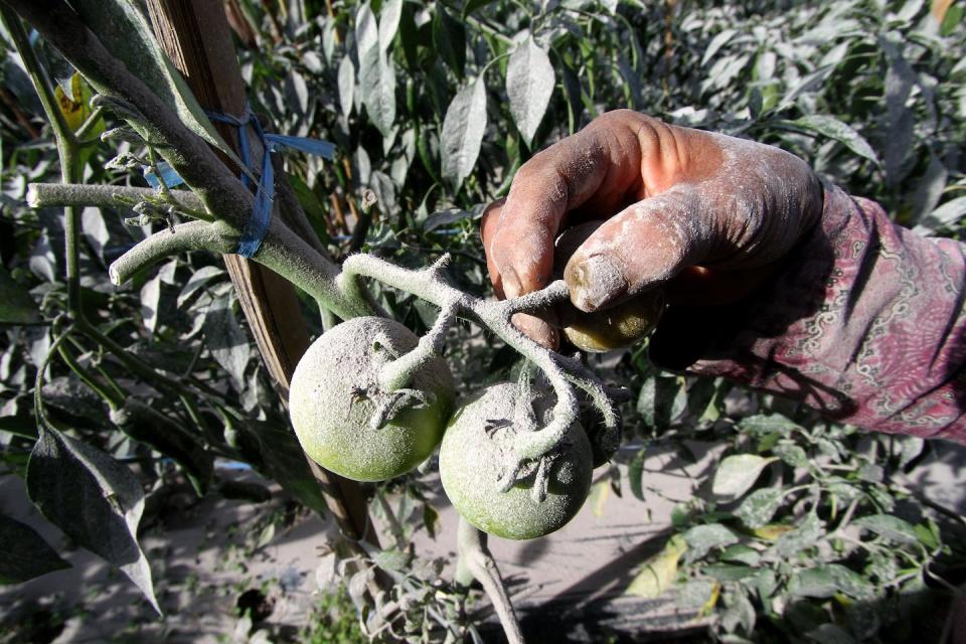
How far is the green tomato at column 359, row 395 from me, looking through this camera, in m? Looks like 0.228 metres.
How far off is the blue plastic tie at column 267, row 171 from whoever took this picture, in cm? Around 27.4 centimetres.
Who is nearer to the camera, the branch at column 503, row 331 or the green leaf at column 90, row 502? That's the branch.
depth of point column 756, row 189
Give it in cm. 29.9 centimetres.
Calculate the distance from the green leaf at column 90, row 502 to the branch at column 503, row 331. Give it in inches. Close to 9.1 inches.
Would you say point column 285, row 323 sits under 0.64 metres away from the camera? Yes.
